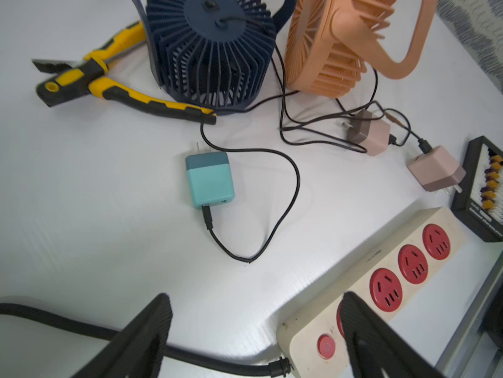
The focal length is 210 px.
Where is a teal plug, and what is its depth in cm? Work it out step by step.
Location: (208, 168)
Opposite edges: (205, 153), (214, 204)
Size in the image = √((214 − 205)² + (204 − 153)²) = 52 px
Actual size ≈ 4.8 cm
Depth = focal length × actual size ÷ size in the image = 210 × 4.8 ÷ 52 = 19.4 cm
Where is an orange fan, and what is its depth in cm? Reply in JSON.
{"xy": [332, 37], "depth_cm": 18.3}
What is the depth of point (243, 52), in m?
0.207
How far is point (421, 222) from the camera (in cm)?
24.9
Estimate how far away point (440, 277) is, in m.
0.264
